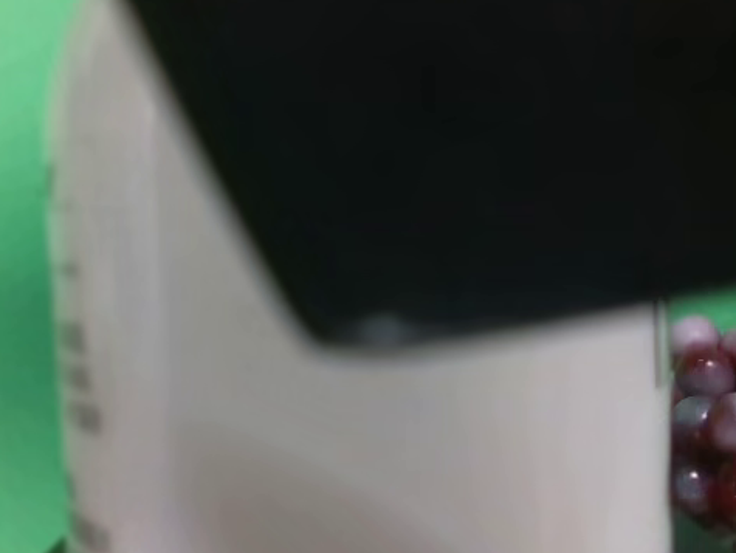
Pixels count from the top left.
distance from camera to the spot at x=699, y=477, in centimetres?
Approx. 29.2 cm.
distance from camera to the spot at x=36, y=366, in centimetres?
Approx. 31.3 cm.
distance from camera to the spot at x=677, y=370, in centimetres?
Approx. 31.3 cm.
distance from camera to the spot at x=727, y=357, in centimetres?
Approx. 31.3 cm.
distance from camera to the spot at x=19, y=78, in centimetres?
Approx. 33.7 cm.
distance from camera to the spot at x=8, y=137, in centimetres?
Approx. 33.1 cm.
